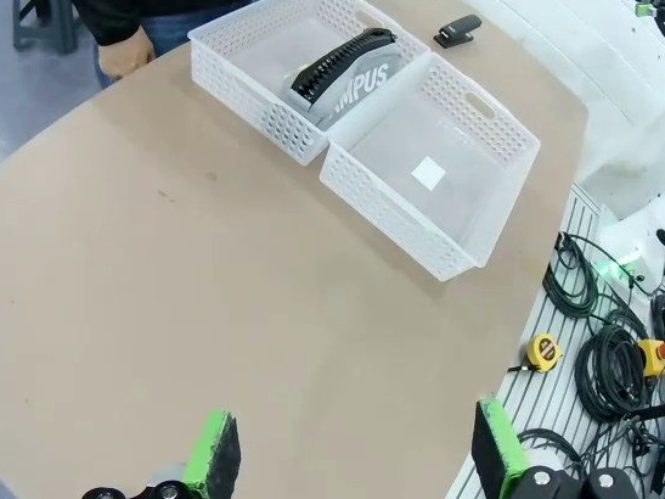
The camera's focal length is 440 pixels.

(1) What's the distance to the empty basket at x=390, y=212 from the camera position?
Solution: Approximately 47.3 cm.
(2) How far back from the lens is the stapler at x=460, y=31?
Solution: About 73.8 cm from the camera.
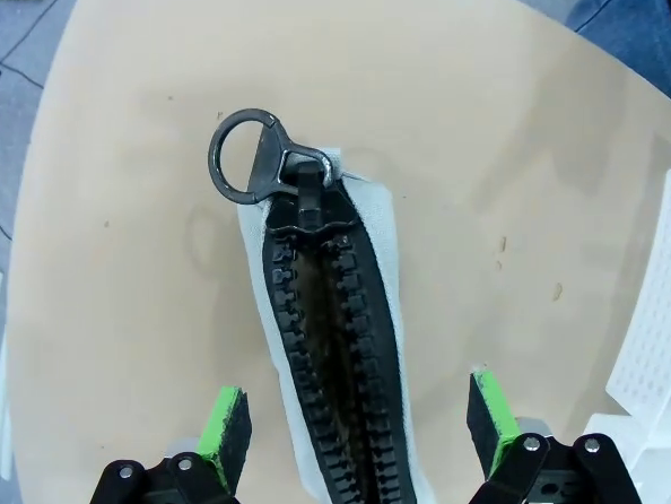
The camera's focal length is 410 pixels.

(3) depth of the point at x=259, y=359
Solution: Its depth is about 24.4 cm.
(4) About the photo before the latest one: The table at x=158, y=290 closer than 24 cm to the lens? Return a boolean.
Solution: false
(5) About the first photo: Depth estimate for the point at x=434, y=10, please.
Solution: That's 81.9 cm.
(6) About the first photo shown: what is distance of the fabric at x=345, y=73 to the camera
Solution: The fabric at x=345, y=73 sits about 48.0 cm away.
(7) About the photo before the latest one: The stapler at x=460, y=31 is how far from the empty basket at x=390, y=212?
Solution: roughly 49.1 cm
